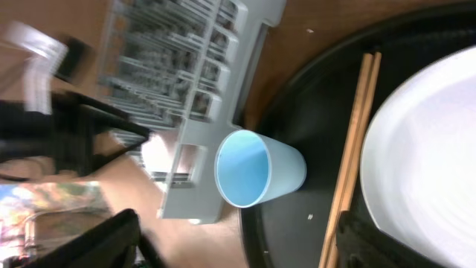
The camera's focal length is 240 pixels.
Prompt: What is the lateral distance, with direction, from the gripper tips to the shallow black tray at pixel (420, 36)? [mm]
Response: Right by 165mm

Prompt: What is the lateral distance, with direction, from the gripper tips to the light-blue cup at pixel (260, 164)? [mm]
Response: Right by 28mm

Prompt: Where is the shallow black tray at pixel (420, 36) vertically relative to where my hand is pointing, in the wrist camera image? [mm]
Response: Up by 61mm

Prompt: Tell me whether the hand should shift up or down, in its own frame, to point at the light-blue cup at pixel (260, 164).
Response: Down

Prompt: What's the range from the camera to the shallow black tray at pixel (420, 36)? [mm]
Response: Around 215mm

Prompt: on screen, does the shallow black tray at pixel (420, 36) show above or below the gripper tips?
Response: Above

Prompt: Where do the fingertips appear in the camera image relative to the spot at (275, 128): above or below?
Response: Below

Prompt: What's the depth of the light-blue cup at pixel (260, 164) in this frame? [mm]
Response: Around 287mm

